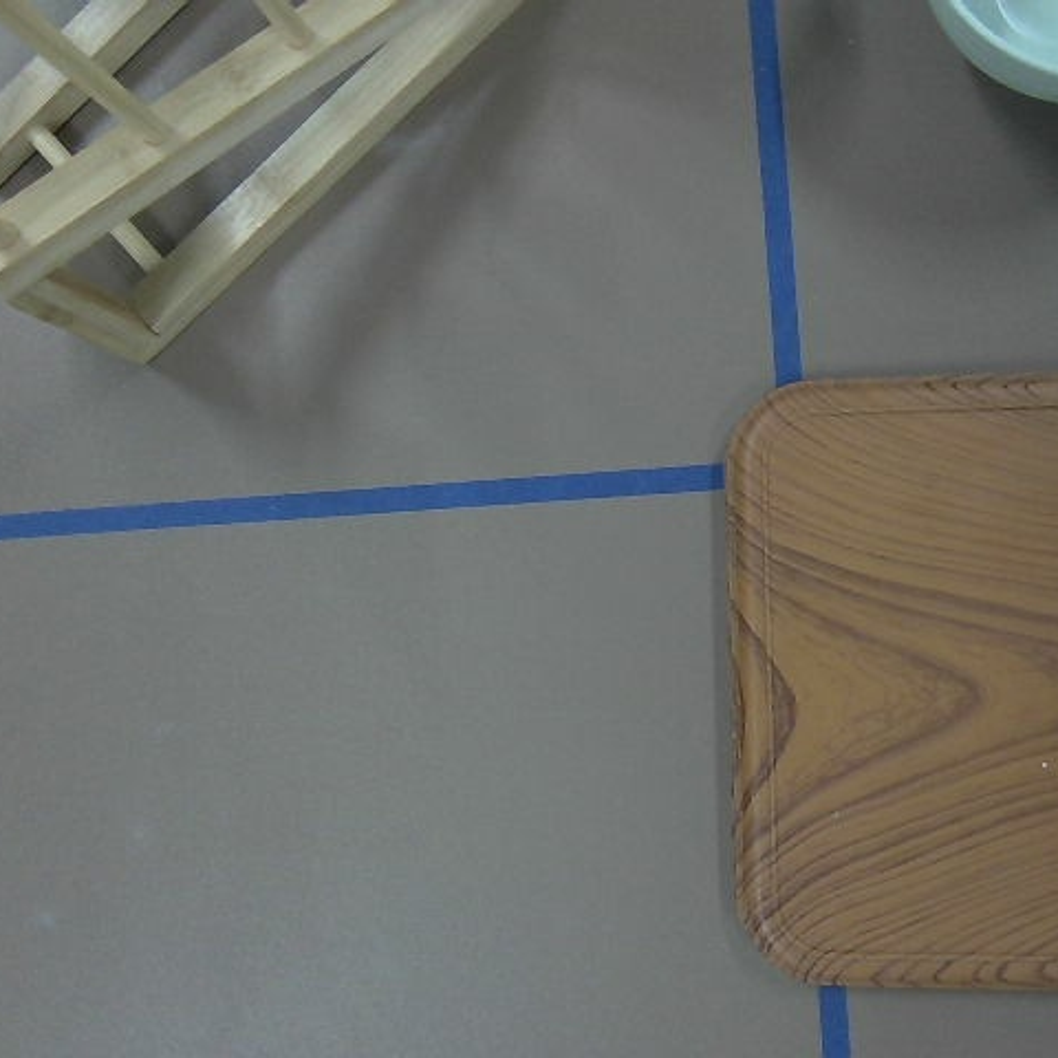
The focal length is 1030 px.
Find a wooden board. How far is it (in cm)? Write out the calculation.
Position in the image: (1028, 600)
Endpoints: (1026, 378), (1026, 986)
Apparent size = 986 − 378 = 608 px
Physical size ≈ 21.1 cm
Distance from the camera = focal length × physical size ÷ apparent size = 1030 × 21.1 ÷ 608 = 35.7 cm
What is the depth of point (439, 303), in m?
0.40
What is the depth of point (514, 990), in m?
0.38
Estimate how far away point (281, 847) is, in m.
0.39
